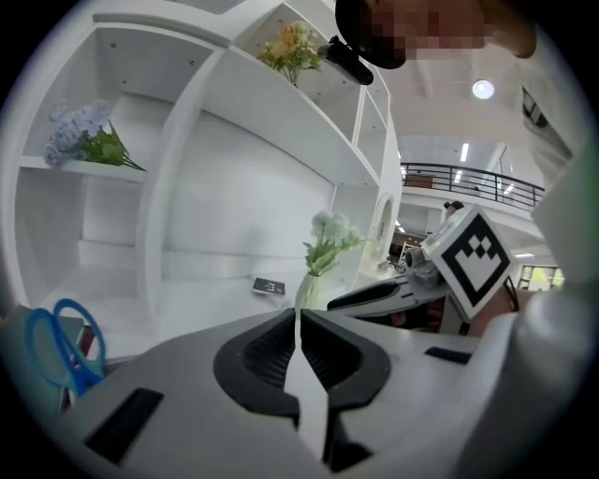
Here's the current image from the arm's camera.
Any idea how far the point at <314, 169> is from the point at <241, 168>?
A: 68 cm
B: 34 cm
C: 24 cm
D: 48 cm
B
Tell me how far it is between the point at <385, 242> and the point at <421, 170>.
A: 100 cm
B: 194 cm
C: 376 cm
C
Looking at this photo, what's the depth of the point at <372, 188>?
A: 116 cm
B: 61 cm
B
Tell me if the point at <241, 168> is nearer to the camera than 17 cm.
A: No
B: Yes
A
which is nearer, the point at <421, 170> or the point at <390, 137>
A: the point at <421, 170>
B: the point at <390, 137>
B
Compare the point at <314, 169> with the point at <385, 242>: which one is closer to the camera?
A: the point at <314, 169>
B: the point at <385, 242>
A
what is distance between the point at <390, 137> and the point at <247, 295>
A: 34 cm
B: 61 cm
C: 202 cm
D: 111 cm
C
What is the depth value of the point at <247, 295>?
A: 39 cm
B: 26 cm
C: 17 cm
A
